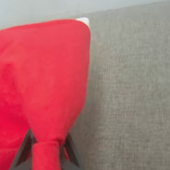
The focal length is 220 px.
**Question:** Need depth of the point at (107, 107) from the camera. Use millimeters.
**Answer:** 168 mm

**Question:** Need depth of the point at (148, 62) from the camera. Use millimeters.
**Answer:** 196 mm

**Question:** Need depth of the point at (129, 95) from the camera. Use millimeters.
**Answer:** 173 mm

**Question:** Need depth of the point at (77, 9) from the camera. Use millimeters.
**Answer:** 438 mm

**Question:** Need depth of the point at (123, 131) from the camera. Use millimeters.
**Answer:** 151 mm

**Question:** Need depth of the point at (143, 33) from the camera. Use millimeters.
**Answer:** 230 mm

